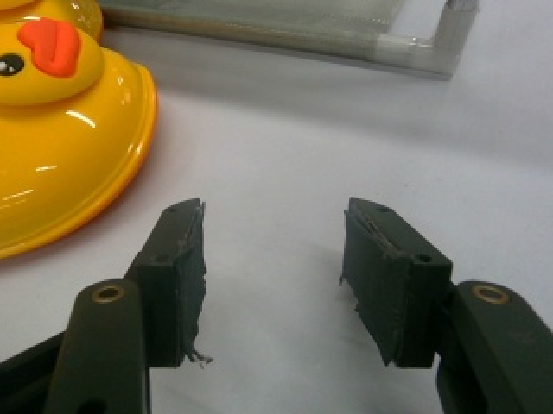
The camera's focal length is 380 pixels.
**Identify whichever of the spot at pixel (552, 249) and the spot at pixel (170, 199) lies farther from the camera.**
the spot at pixel (170, 199)

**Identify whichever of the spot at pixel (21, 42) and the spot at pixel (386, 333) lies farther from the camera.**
the spot at pixel (21, 42)

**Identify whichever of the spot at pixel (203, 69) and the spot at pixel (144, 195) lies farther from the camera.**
the spot at pixel (203, 69)

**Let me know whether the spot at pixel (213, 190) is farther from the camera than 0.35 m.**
nope

